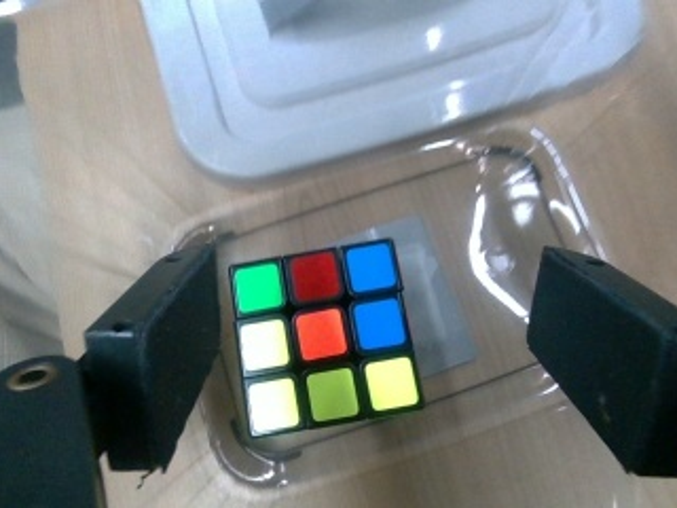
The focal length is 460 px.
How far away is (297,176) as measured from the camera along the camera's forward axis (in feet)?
0.721

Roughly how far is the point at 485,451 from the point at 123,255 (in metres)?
0.185

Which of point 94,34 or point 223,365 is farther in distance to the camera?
point 94,34

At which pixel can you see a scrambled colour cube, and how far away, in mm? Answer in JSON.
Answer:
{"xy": [324, 341], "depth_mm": 147}

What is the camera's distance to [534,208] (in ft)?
0.717

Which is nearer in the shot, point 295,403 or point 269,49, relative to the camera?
point 295,403

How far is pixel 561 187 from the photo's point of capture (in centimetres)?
22.1

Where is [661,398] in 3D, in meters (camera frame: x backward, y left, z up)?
(-0.071, -0.049, -0.022)

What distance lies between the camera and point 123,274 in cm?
21.2

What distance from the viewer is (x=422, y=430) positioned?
19.9cm

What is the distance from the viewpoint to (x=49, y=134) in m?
0.226

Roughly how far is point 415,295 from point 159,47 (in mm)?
172

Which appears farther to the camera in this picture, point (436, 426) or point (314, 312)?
point (436, 426)

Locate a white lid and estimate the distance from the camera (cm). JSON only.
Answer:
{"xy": [390, 96], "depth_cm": 22.9}

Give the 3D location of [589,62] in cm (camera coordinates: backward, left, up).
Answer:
(-22.6, -12.3, 9.4)

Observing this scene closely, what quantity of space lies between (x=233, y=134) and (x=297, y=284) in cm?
10.1

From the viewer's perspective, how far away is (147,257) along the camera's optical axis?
0.213 m

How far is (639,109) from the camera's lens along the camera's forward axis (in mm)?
229

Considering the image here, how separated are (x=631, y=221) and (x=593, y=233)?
0.77 inches
